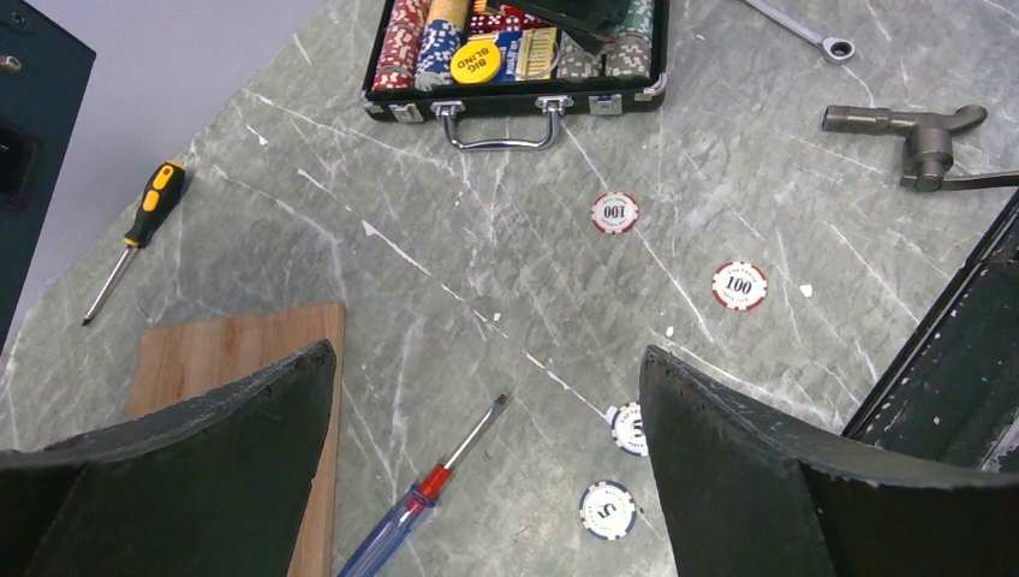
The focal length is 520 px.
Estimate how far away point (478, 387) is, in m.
0.431
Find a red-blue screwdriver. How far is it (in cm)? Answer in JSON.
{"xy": [427, 493], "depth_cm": 39.6}
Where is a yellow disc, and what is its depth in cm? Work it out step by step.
Location: (475, 59)
Edges: (451, 61), (500, 61)
Size in the image = 500 − 451 = 49 px
True size ≈ 4.9 cm
Distance from the camera = focal length × true size ÷ size in the image = 520 × 4.9 ÷ 49 = 52.0 cm
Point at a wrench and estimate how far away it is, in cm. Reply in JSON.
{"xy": [828, 46], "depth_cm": 44.8}
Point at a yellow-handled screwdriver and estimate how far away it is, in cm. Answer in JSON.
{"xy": [141, 228], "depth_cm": 56.2}
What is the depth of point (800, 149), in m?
0.431
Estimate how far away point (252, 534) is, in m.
0.101
